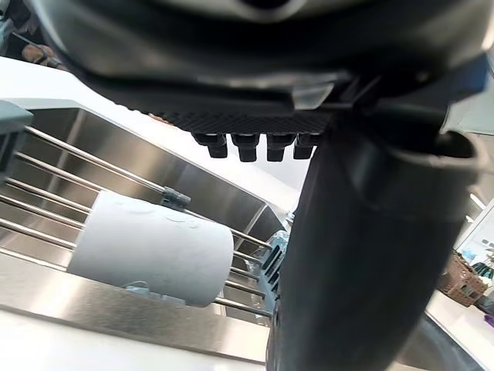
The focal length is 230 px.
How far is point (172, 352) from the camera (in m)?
0.12
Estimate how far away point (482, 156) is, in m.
0.04
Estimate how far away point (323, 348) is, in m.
0.06
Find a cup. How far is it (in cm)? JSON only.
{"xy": [150, 247], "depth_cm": 15.8}
